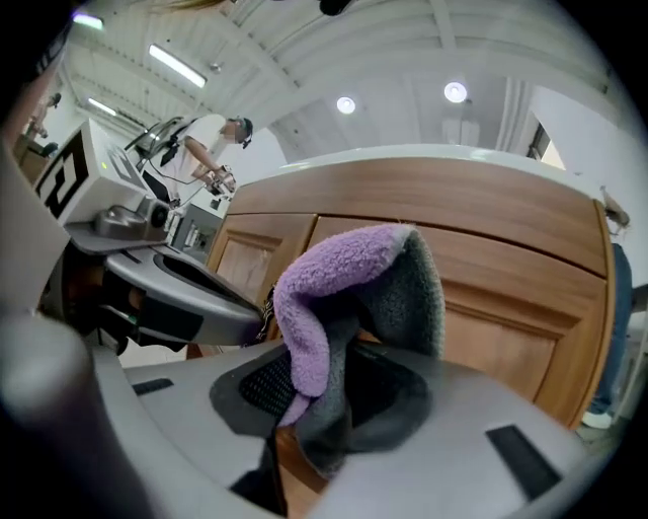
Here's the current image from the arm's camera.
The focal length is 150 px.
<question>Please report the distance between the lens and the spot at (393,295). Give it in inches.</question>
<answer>3.1</answer>
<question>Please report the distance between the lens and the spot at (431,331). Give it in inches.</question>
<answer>2.6</answer>
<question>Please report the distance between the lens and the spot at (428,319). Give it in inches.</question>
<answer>2.6</answer>
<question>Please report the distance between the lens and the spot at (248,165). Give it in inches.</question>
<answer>120.8</answer>
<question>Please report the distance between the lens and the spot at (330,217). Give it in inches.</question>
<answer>5.7</answer>
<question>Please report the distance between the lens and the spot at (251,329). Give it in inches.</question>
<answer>3.7</answer>
